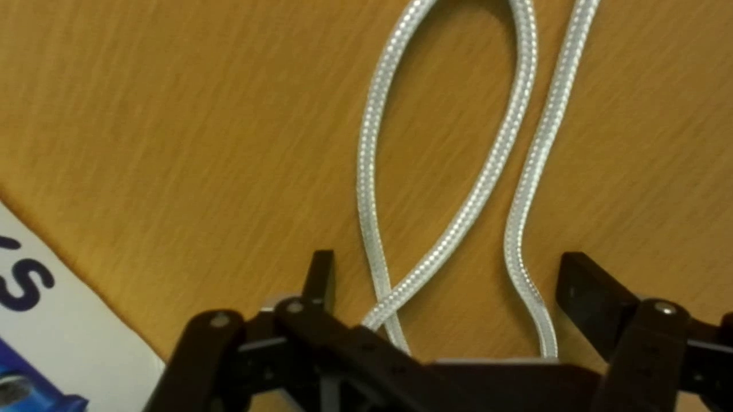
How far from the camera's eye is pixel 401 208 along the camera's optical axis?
0.502 feet

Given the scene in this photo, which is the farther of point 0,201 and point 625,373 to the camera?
point 0,201

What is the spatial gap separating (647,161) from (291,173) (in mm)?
124

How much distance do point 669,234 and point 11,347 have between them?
22.7 centimetres

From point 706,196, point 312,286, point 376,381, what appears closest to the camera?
point 376,381

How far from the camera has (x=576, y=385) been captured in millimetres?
89

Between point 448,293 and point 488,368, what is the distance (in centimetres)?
7.1

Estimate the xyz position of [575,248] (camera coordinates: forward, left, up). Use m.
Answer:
(0.158, -0.078, -0.015)

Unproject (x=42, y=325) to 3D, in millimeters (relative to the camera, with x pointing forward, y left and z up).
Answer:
(144, 112, -40)

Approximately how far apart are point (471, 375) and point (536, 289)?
8.5cm

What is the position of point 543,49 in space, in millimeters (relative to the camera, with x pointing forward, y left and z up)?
(133, -55, 50)

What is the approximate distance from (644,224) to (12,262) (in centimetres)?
22.5

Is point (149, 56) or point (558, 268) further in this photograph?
point (558, 268)

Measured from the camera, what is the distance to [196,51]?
13.5cm

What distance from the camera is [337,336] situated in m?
0.096

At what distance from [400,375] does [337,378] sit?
1.7 centimetres

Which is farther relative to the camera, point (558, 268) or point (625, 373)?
point (558, 268)

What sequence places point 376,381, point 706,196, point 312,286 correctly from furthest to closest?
point 706,196 > point 312,286 > point 376,381

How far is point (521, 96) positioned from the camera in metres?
0.135

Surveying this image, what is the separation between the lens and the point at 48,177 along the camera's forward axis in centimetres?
15.1

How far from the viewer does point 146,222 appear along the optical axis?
15.7 centimetres

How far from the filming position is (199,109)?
5.58 inches

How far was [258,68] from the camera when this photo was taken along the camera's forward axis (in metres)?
0.137
